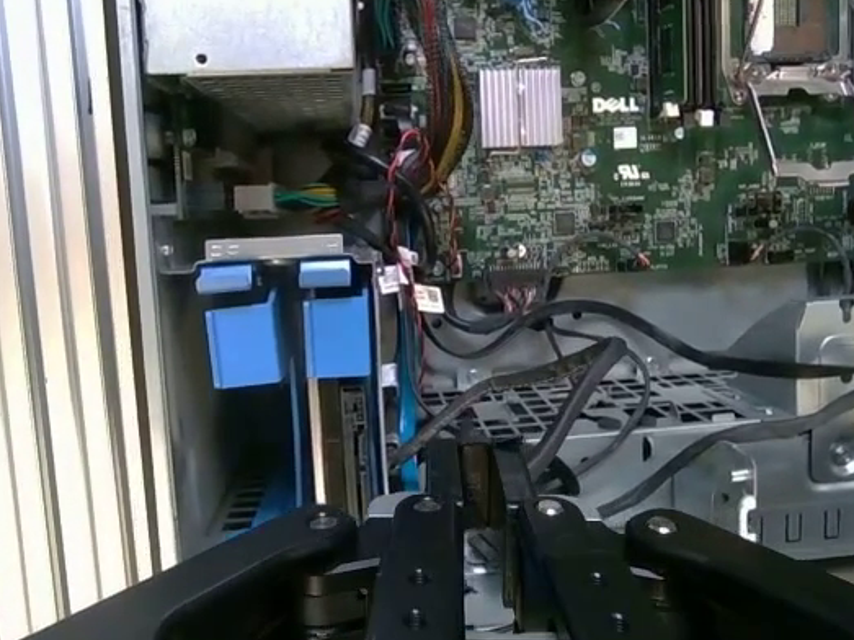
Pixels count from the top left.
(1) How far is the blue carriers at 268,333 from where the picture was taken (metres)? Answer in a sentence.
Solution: Along the camera's viewing axis, the blue carriers at 268,333 is 0.210 m out.
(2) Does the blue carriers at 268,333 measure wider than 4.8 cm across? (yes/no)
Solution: No
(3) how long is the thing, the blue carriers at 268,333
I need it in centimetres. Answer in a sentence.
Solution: From one end to the other, the blue carriers at 268,333 is roughly 4.0 cm.
